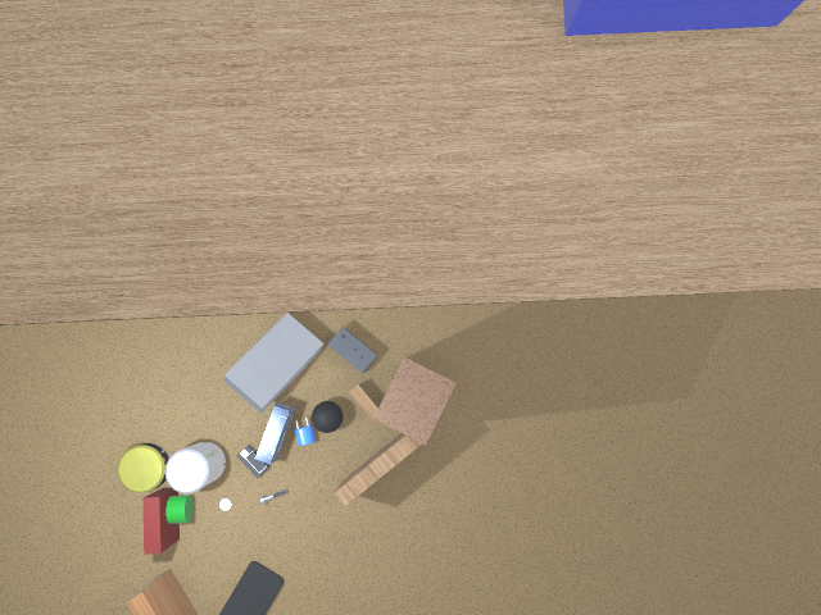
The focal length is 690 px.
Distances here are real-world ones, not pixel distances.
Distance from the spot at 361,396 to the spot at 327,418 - 7 centimetres
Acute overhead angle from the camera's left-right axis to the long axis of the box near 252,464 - 46 degrees
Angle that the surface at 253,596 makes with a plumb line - 90 degrees
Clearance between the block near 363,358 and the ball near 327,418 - 7 centimetres
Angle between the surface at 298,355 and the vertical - 67 degrees
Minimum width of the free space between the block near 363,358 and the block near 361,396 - 2 centimetres
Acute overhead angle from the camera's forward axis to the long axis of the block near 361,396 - 35 degrees
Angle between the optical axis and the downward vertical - 4 degrees
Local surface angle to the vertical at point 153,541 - 88 degrees
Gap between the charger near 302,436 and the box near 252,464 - 7 centimetres
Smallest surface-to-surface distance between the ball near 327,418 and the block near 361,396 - 3 centimetres
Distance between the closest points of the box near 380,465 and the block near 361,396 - 5 centimetres
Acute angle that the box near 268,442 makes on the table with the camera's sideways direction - 71 degrees
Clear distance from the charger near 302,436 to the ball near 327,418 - 1 centimetre
